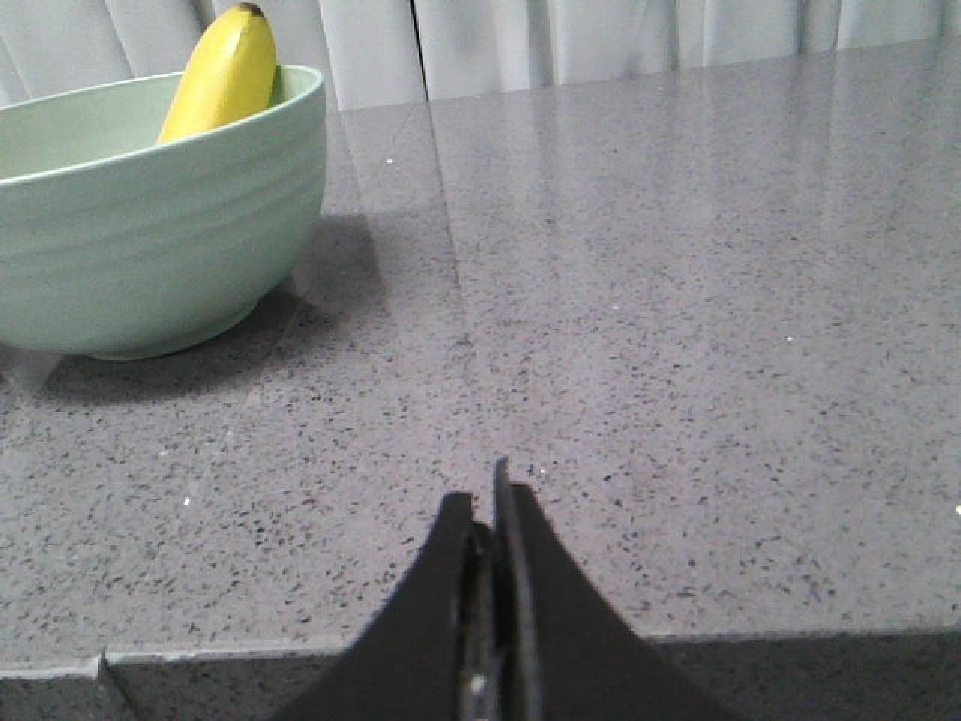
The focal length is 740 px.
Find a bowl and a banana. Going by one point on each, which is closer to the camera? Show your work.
Bowl: at (141, 247), depth ≈ 26.2 cm
Banana: at (225, 86), depth ≈ 35.3 cm
Depths: 26.2 < 35.3
Closer to the camera: bowl
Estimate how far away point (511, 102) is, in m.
0.68
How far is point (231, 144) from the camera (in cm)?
26.1
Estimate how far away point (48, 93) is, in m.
0.75
